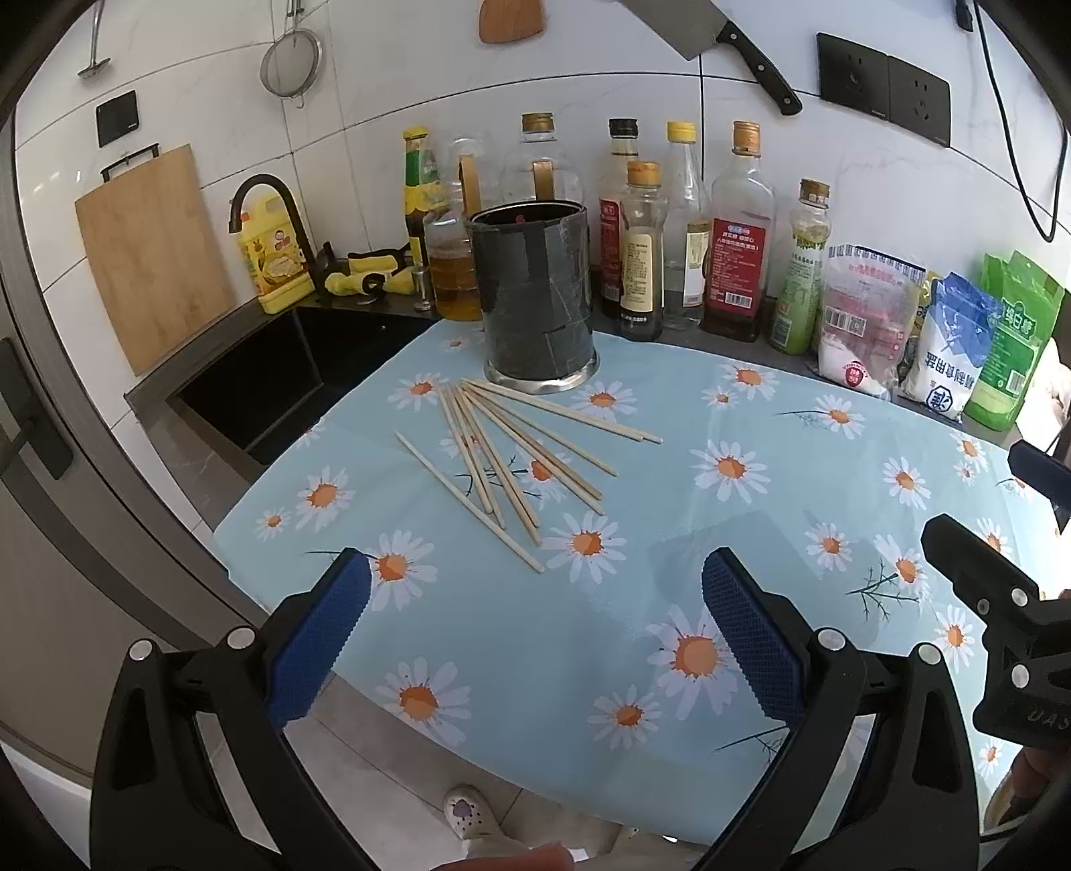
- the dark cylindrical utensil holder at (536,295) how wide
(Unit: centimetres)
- 9.9 centimetres
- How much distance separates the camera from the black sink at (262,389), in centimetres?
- 67.8 centimetres
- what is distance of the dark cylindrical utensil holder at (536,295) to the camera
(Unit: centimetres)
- 33.3 centimetres
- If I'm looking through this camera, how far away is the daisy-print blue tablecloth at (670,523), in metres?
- 0.271 metres
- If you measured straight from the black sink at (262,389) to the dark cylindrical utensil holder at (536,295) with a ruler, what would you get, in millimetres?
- 637 millimetres
